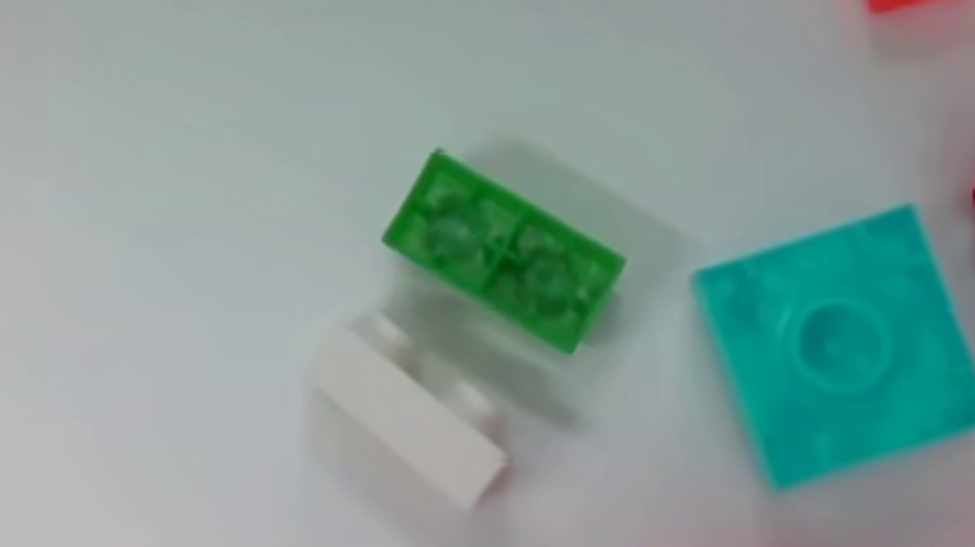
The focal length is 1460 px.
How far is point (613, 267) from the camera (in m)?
0.205
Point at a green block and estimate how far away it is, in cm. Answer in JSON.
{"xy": [506, 250], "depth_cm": 20.8}
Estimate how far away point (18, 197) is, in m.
0.223
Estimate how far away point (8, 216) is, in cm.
22.3
